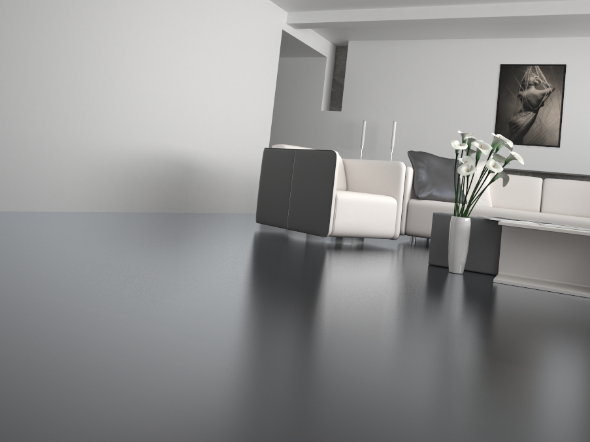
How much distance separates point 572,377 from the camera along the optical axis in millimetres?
1470

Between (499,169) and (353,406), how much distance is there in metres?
2.16

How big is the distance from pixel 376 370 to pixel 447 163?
4249mm

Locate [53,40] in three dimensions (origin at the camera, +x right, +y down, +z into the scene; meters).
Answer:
(-1.71, -1.28, 3.94)

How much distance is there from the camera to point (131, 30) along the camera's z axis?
4.58m

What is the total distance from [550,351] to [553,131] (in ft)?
19.0

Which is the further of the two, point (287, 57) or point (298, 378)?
point (287, 57)

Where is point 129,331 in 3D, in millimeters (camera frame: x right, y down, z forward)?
(-394, 260, 1409)

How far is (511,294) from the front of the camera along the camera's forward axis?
2703mm

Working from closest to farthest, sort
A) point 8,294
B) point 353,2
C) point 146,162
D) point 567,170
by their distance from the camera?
point 8,294 → point 146,162 → point 353,2 → point 567,170

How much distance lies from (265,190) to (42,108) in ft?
5.75

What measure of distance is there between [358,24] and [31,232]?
4.81m

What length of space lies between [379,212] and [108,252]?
89.3 inches

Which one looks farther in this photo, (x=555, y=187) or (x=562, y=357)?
(x=555, y=187)

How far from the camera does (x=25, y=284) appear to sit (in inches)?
70.1

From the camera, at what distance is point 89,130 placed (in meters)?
4.37

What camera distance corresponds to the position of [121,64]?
4.55 m

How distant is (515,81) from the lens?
6.96 m

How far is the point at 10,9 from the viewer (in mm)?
3600

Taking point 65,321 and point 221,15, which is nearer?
point 65,321

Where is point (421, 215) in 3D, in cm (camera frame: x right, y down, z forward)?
(109, -5, 503)

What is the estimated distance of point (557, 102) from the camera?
22.2ft

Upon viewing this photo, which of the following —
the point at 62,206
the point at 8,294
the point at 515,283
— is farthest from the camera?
the point at 62,206
